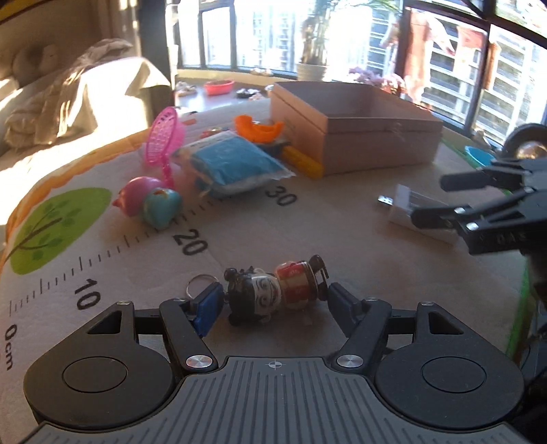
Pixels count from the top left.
The distance from the camera to the point at column 478, row 237 is 119mm.
The distance from the camera to the point at column 173, row 266 is 181mm.
The distance from the camera to the point at column 219, row 243 is 200mm.
